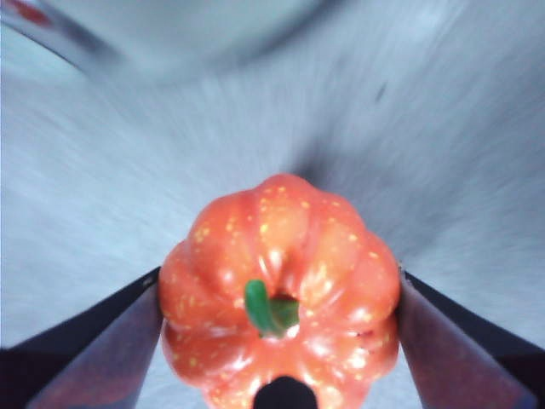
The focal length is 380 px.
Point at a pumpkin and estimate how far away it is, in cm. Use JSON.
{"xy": [279, 307], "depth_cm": 9.0}
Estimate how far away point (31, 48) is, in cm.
19.8
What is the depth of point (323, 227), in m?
0.101
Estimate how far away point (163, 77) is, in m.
0.197
